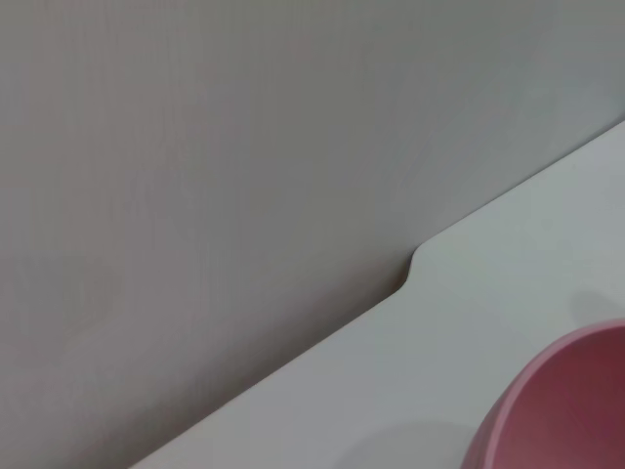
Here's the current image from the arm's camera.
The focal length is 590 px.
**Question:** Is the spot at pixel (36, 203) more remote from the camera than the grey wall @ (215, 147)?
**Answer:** No.

